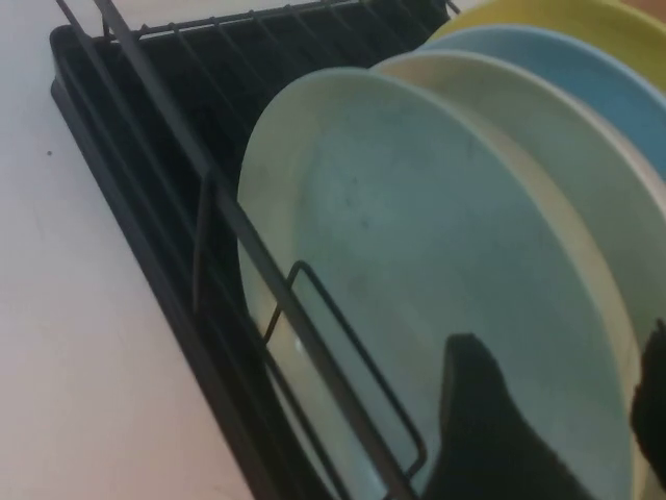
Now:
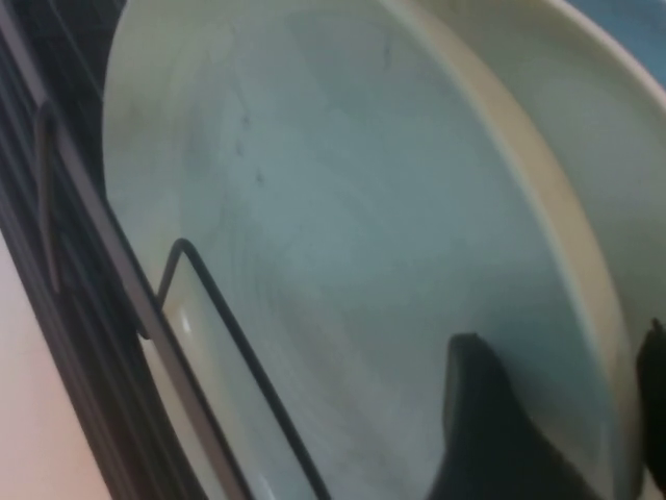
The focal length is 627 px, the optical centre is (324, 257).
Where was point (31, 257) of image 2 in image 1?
[166, 289]
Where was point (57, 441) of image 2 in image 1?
[195, 431]
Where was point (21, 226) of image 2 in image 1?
[156, 265]
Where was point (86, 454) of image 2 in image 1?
[218, 441]
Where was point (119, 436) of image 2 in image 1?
[245, 424]
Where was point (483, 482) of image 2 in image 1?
on the gripper
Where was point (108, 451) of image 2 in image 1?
[237, 436]
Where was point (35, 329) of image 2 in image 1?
[170, 345]
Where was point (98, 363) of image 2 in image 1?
[225, 367]
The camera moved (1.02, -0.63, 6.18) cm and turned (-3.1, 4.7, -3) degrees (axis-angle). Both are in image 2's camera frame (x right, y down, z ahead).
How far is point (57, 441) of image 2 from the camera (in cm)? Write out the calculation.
In image 1: (195, 431)
Lens distortion: small
Corrected for the turn = (195, 431) rotated by (3.1, -4.7, 3) degrees = (134, 390)
Disparity in x = 134 - 57 = 77 px
Pixels from centre = 134 - 324 = -190 px
Depth = (focal length · move right - pixels from centre · move ahead) / disparity = (627 · 1.02 - (-190) · 6.18) / 77 = (639.54 - (-1174.2)) / 77 = 1813.74 / 77 = 23.6 cm
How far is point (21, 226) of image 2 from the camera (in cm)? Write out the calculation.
In image 1: (156, 265)
Lens distortion: small
Corrected for the turn = (156, 265) rotated by (3.1, -4.7, 3) degrees = (100, 220)
Disparity in x = 100 - 21 = 79 px
Pixels from centre = 100 - 324 = -224 px
Depth = (focal length · move right - pixels from centre · move ahead) / disparity = (627 · 1.02 - (-224) · 6.18) / 79 = (639.54 - (-1384.32)) / 79 = 2023.86 / 79 = 25.6 cm
